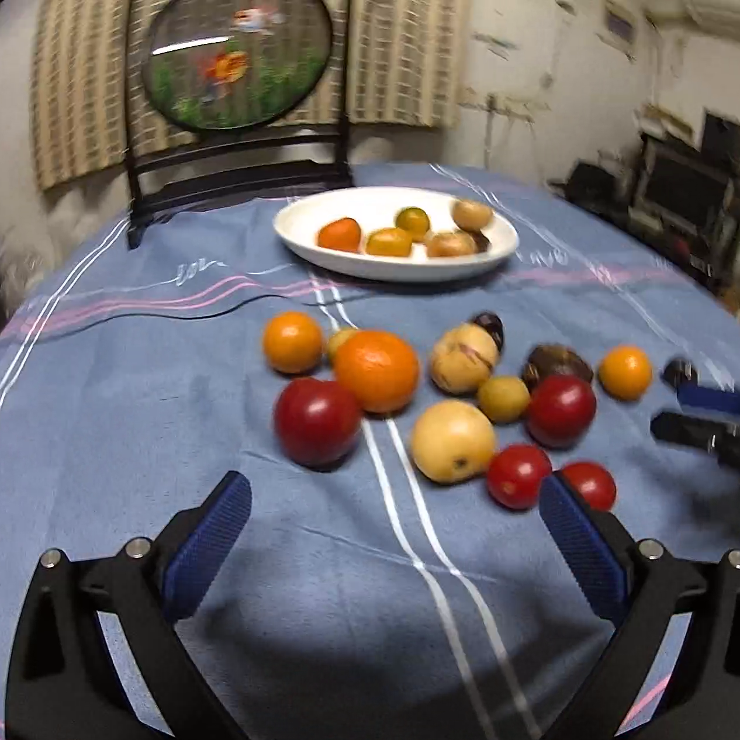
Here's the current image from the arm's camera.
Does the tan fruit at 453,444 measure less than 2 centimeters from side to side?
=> No
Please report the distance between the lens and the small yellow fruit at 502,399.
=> It's 18.8 centimeters away.
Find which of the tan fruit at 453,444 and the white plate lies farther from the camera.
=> The white plate, I'd say.
